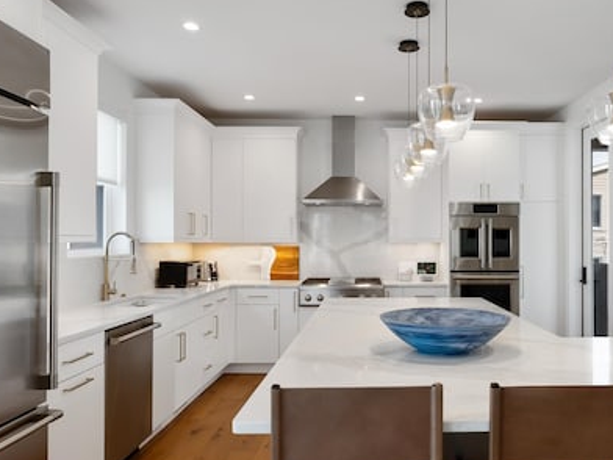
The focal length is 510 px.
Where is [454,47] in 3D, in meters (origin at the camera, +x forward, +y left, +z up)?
(3.45, -1.04, 1.27)

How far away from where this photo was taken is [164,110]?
14.8 ft

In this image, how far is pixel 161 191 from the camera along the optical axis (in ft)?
14.9

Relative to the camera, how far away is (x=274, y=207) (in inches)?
212

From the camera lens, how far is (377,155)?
5.57 metres

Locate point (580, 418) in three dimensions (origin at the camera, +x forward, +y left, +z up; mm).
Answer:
(1169, -679, -468)

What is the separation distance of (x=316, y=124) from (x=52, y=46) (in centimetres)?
331

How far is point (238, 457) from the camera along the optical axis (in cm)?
320

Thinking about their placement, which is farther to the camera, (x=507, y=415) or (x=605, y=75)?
(x=605, y=75)

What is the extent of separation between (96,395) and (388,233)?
3.35 m

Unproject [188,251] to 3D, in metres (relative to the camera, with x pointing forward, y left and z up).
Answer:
(5.66, 1.22, -0.23)

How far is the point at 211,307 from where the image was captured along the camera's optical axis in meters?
4.61

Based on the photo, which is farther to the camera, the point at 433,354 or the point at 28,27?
the point at 28,27

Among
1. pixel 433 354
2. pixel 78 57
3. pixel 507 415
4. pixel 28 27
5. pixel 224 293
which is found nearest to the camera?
pixel 507 415

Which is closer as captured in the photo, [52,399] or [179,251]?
[52,399]

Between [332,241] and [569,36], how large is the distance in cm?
316

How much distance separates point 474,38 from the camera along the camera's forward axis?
10.7 ft

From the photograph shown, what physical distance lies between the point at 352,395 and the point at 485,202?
13.8ft

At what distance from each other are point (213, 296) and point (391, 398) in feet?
11.8

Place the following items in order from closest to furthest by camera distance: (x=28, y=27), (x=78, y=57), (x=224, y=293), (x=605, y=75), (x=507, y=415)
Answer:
(x=507, y=415) < (x=28, y=27) < (x=78, y=57) < (x=605, y=75) < (x=224, y=293)

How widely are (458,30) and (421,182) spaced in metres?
2.19

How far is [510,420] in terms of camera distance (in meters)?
1.19

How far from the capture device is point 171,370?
3739 mm
